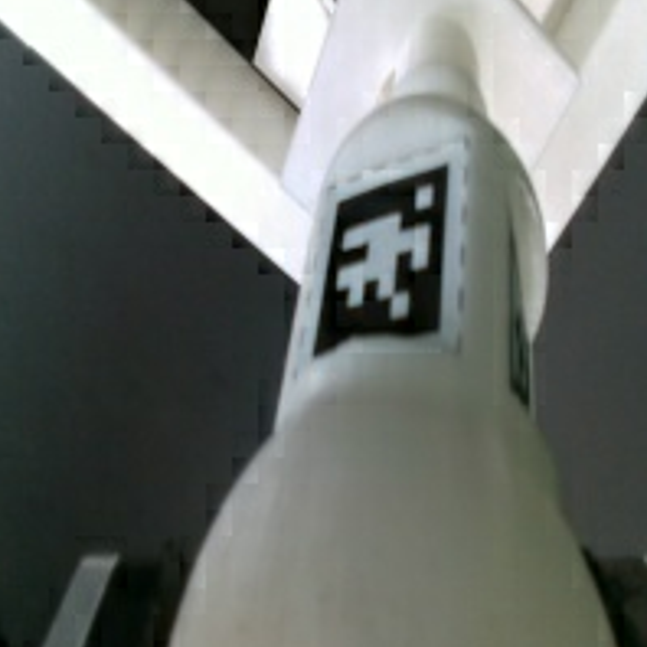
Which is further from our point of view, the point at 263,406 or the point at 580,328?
the point at 263,406

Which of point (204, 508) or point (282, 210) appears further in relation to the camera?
point (204, 508)

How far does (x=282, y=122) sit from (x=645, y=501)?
220 mm

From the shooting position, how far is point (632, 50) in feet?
0.50

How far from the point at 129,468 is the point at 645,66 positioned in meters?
0.28

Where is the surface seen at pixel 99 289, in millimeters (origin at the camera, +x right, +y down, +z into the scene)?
(-110, -10, 259)

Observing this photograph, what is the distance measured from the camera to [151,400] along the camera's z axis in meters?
0.28

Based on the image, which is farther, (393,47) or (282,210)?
(282,210)

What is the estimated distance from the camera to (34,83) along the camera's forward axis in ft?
0.72

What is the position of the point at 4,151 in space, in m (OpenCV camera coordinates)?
(-0.141, -0.043, 0.235)

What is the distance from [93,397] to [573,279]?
24.7 centimetres

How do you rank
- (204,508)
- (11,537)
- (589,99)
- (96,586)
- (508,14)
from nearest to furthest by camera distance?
1. (96,586)
2. (508,14)
3. (589,99)
4. (204,508)
5. (11,537)

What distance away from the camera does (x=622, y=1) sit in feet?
0.49

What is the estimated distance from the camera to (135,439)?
0.30 m

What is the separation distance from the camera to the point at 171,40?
0.600ft

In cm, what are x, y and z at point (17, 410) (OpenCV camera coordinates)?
(-17.3, 2.8, 30.1)

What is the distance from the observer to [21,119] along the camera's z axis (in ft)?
0.75

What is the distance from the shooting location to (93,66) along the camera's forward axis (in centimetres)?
17.8

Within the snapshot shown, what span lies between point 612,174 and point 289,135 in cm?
12.8

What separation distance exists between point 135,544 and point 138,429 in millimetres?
64

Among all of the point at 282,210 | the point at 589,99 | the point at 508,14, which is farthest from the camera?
the point at 282,210

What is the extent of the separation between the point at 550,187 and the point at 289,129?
94 mm

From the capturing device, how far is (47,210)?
0.802 ft
